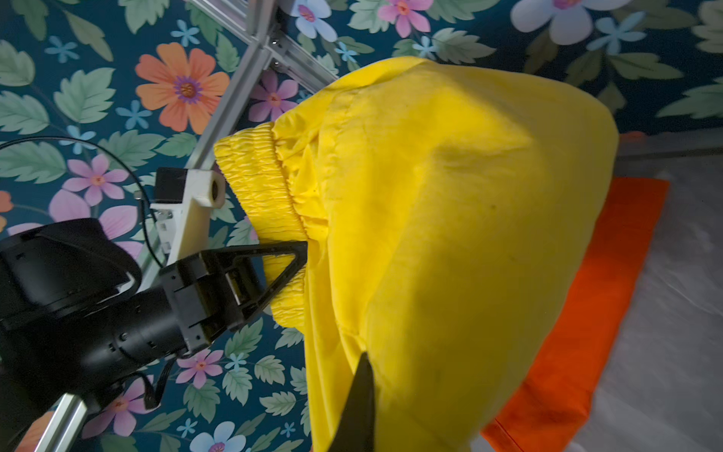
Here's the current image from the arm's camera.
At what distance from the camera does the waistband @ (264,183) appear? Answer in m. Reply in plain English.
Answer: The depth is 0.215 m.
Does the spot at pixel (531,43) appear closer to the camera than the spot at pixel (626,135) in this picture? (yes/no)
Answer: yes
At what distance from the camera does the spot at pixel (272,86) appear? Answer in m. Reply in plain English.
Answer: Looks like 0.448 m.
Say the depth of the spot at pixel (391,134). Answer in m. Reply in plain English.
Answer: It's 0.130 m away.
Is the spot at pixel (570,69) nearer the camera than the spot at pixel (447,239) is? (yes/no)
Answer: no
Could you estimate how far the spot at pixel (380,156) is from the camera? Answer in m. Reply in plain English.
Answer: Close to 0.133 m.
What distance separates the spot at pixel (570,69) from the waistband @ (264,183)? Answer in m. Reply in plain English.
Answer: 0.322 m or so.
